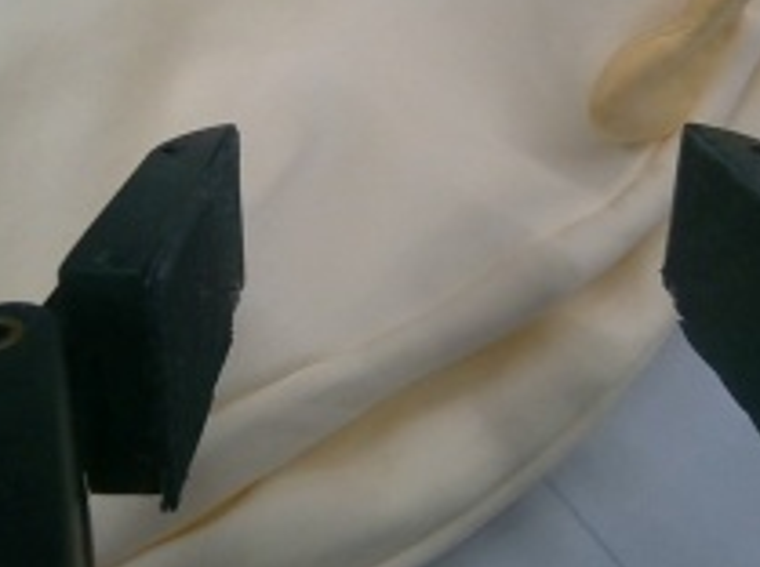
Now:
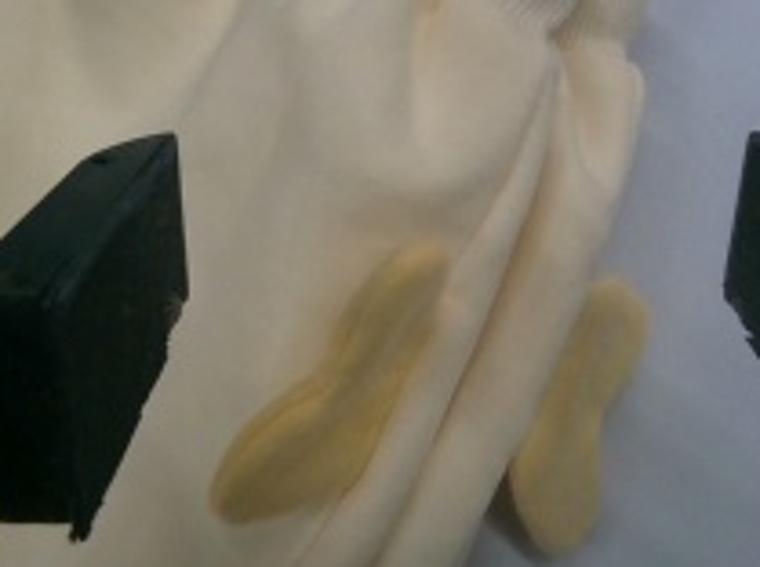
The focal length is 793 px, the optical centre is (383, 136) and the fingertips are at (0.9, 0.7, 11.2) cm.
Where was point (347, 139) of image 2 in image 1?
out of view
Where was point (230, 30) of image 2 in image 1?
out of view
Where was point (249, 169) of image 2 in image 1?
out of view
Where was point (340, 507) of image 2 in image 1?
[660, 151]
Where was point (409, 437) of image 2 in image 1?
[718, 99]
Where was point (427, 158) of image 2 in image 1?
out of view
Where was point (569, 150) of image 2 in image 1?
out of view
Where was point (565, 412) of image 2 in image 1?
out of view
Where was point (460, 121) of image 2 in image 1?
out of view
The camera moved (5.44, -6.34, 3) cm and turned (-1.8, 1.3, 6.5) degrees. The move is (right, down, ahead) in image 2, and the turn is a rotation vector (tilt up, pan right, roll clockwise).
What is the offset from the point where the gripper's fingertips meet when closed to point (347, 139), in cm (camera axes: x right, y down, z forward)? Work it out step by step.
In image 1: out of view, so can't triangulate
Depth by eye ≈ 12.5 cm
Right of the camera = (x - centre x) * depth / focal length = (347 - 383) * 12.5 / 793 = -0.6 cm
Down from the camera = (y - centre y) * depth / focal length = (139 - 136) * 12.5 / 793 = 0.0 cm
Offset = (right, down, depth) - fingertips = (-0.6, 0.0, 12.5) - (0.9, 0.7, 11.2) = (-1.5, -0.7, 1.3) cm
If I closed now, would that point be between the fingertips? maybe
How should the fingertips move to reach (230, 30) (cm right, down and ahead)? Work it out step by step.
In image 1: out of view, so can't triangulate
Depth by eye ≈ 15.1 cm
Right of the camera = (x - centre x) * depth / focal length = (230 - 383) * 15.1 / 793 = -2.9 cm
Down from the camera = (y - centre y) * depth / focal length = (30 - 136) * 15.1 / 793 = -2.0 cm
Offset = (right, down, depth) - fingertips = (-2.9, -2.0, 15.1) - (0.9, 0.7, 11.2) = (-3.8, -2.7, 3.9) cm
If I closed now, would that point be between the fingertips? no
